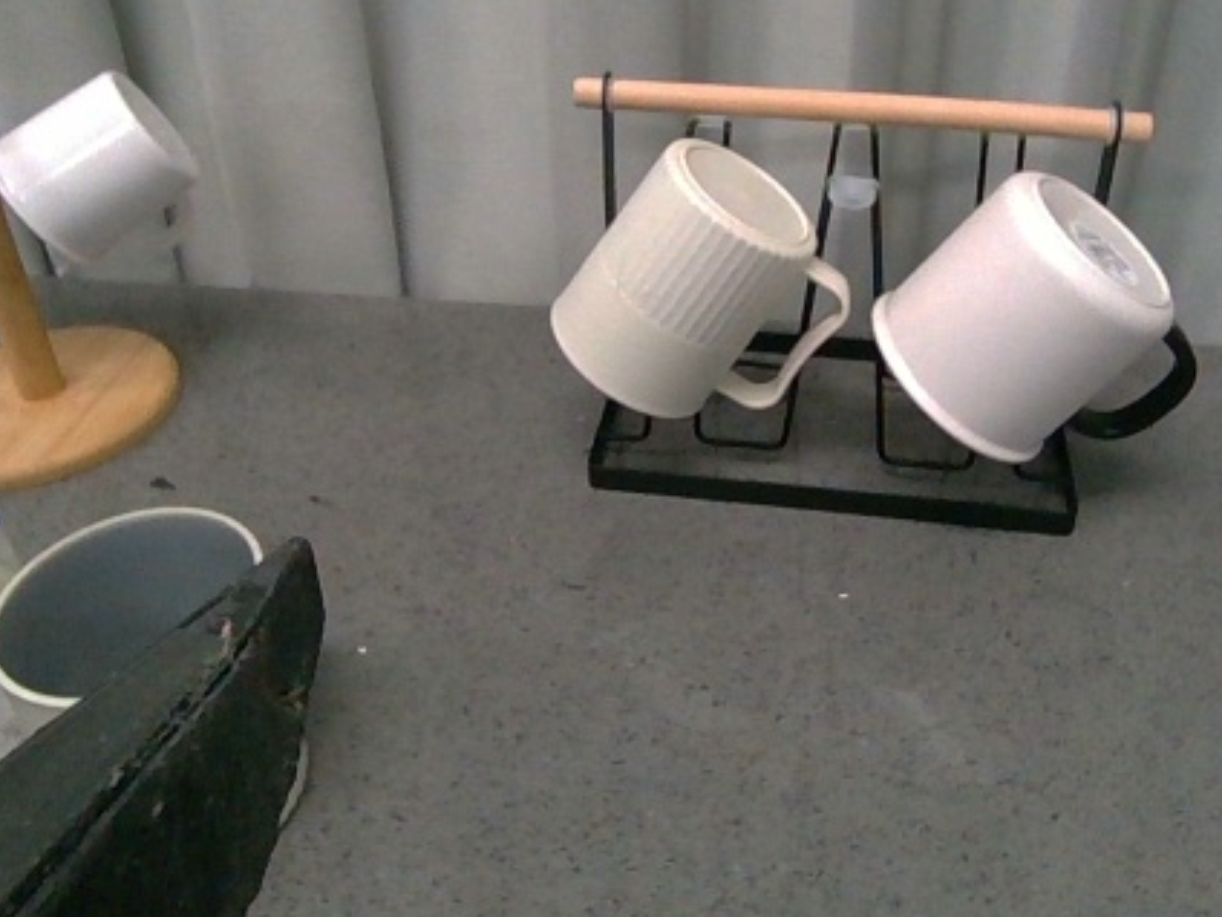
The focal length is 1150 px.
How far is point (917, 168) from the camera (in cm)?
57.0
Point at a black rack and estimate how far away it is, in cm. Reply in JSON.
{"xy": [843, 448], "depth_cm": 56.7}
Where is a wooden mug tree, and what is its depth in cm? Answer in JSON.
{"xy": [44, 405], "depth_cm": 58.7}
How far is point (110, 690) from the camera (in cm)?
7.7
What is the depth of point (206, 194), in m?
0.68
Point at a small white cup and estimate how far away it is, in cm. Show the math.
Pixel: (710, 246)
Opposite edges: (630, 405), (786, 194)
Size in the image = sqrt((786 - 630)**2 + (405 - 194)**2) = 262 px
Actual size ~ 11.2 cm
Depth = focal length * actual size / size in the image = 1150 * 11.2 / 262 = 49.2 cm
